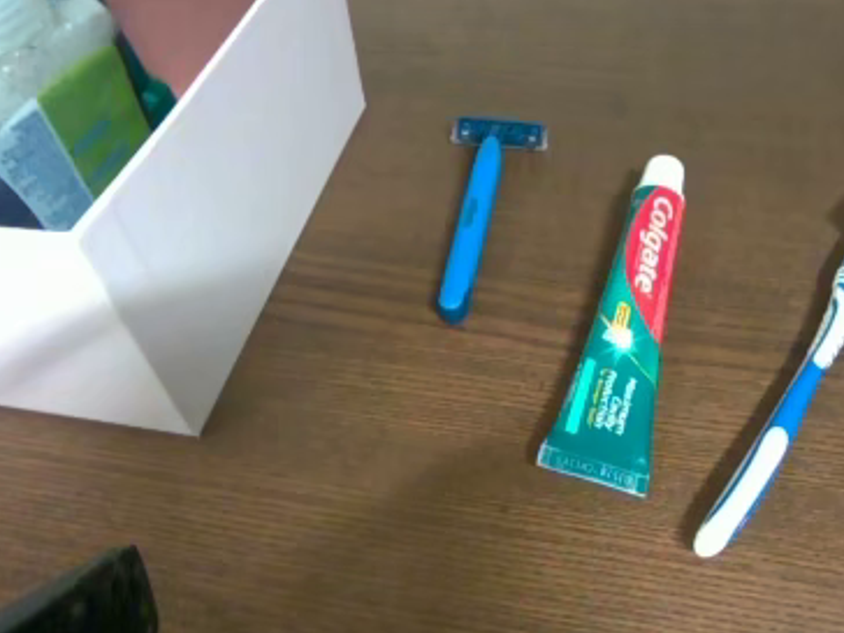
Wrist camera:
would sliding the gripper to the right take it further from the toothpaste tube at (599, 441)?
No.
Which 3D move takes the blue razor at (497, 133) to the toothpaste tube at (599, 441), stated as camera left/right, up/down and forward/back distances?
3.4cm to the right, 12.1cm down, 10.5cm back.
